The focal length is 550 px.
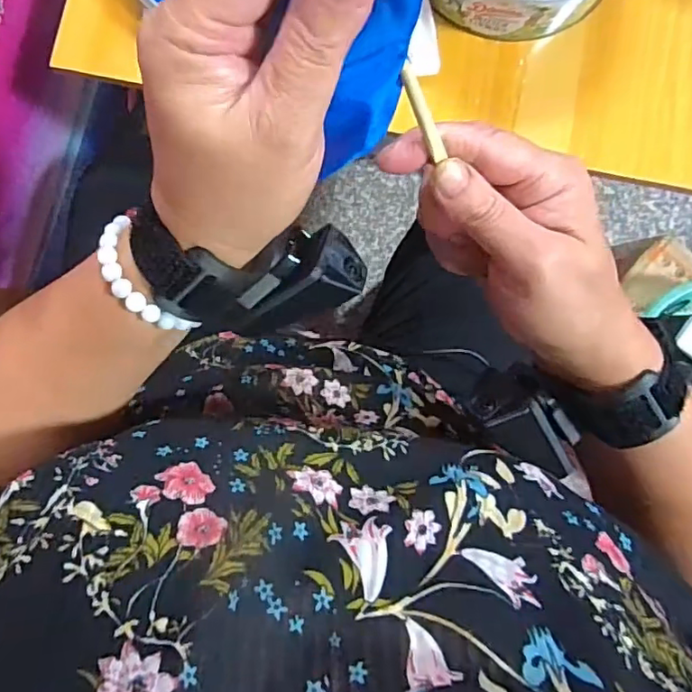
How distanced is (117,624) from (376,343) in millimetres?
402

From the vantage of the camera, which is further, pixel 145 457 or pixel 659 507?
pixel 659 507

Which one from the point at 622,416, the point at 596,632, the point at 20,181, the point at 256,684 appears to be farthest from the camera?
the point at 20,181

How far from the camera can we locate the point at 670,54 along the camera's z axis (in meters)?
0.450

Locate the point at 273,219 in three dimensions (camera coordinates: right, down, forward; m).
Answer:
(-0.027, -0.046, 0.192)

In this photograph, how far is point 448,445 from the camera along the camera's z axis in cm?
27.6

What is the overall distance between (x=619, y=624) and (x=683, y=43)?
0.456m

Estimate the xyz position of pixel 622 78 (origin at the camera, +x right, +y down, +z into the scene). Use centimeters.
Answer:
(22.8, -22.4, 44.8)

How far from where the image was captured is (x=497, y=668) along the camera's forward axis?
8.15 inches

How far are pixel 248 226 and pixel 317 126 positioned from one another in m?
0.043

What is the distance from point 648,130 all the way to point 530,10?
14.1 centimetres

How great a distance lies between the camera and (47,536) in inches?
7.51

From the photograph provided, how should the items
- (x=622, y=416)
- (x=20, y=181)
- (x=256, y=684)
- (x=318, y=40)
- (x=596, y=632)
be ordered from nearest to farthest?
(x=318, y=40) → (x=256, y=684) → (x=596, y=632) → (x=622, y=416) → (x=20, y=181)

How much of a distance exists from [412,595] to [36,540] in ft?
0.429

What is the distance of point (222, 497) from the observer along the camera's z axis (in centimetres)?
21.6

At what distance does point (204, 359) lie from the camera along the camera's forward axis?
415mm

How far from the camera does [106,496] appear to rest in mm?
208

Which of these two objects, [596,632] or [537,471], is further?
[537,471]

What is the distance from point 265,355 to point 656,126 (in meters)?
0.369

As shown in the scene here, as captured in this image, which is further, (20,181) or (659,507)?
(20,181)

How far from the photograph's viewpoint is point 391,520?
228 mm

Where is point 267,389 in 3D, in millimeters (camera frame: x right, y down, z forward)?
(-48, 23, 333)

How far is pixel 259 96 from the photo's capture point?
160 mm
